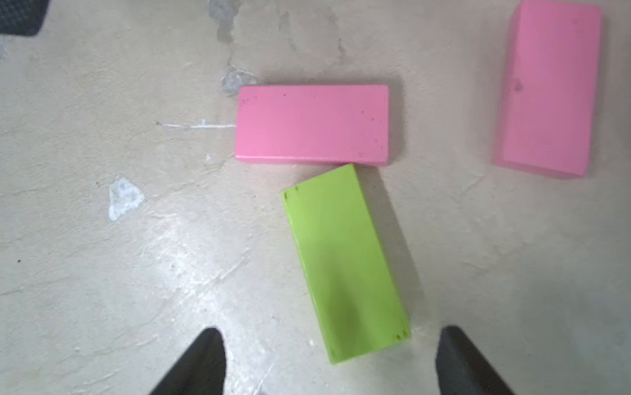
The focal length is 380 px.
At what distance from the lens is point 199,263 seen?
167 mm

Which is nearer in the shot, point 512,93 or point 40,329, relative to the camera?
point 512,93

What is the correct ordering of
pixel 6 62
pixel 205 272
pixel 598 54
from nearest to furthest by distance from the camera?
pixel 598 54 < pixel 205 272 < pixel 6 62

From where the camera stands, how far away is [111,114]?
0.18 metres

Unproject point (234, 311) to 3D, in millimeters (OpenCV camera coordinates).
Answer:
(-32, 42, 164)

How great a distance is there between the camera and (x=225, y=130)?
0.551 feet

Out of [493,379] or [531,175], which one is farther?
[531,175]

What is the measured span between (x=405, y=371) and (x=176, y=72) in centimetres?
15.2

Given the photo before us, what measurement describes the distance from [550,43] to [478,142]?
4.3 centimetres

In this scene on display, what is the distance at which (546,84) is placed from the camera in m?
0.13

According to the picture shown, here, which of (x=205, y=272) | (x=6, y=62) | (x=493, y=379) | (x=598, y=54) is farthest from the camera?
(x=6, y=62)

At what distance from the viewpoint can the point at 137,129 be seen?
175 millimetres

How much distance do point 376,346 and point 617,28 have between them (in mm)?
150

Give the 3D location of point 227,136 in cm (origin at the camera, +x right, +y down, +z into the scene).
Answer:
(-3.8, -2.6, 16.7)

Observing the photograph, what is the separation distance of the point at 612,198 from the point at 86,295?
217mm

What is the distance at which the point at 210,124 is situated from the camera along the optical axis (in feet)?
0.56

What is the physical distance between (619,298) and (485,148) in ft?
0.22

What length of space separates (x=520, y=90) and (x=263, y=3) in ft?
0.38

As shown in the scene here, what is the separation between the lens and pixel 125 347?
0.560 feet

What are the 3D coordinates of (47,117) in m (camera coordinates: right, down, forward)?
(-0.127, -0.036, 0.183)

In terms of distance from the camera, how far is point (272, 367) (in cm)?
16.0

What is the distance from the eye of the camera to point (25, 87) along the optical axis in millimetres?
186

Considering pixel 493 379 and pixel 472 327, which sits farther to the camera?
pixel 472 327
